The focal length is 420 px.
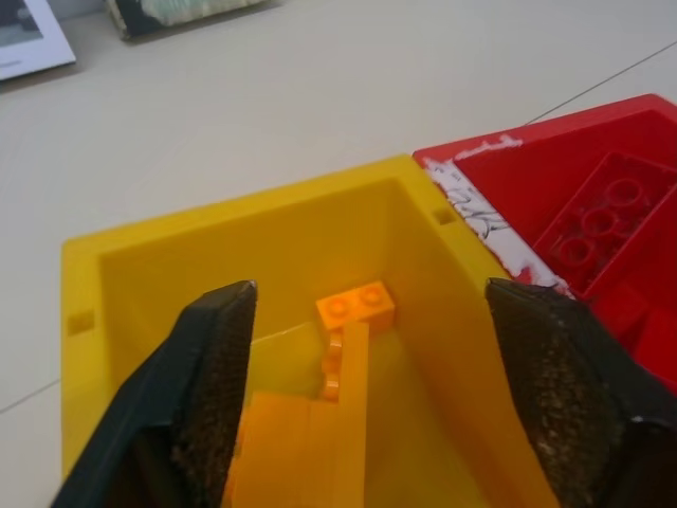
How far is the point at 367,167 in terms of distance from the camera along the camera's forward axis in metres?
0.15

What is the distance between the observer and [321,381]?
17.2cm

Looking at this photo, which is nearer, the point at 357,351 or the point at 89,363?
the point at 89,363

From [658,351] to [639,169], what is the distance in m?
0.07

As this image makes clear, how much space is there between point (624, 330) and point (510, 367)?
0.380 ft

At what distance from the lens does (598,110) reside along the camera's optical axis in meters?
0.17

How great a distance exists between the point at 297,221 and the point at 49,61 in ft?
1.08

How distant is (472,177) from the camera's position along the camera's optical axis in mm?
167

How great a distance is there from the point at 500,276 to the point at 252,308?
0.07 meters

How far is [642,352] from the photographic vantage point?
6.50 inches

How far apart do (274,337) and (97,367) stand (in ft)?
0.28

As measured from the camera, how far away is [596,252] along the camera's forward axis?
0.18 meters

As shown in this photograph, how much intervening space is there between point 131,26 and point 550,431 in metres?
0.45

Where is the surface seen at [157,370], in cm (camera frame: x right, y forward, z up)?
(-2.8, 6.5, -1.8)

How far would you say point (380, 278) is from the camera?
0.603 ft

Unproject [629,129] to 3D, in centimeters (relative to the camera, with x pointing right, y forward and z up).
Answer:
(12.3, 17.4, 5.3)

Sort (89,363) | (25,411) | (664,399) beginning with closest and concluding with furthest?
(664,399) → (89,363) → (25,411)

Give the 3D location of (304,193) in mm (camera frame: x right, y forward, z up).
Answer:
(-12, 146, 22)

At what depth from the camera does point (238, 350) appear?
86mm

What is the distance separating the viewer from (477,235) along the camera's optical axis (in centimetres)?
13.0

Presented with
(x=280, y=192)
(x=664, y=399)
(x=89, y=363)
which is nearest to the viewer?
(x=664, y=399)

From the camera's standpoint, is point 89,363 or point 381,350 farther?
point 381,350

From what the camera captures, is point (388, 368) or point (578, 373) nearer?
point (578, 373)
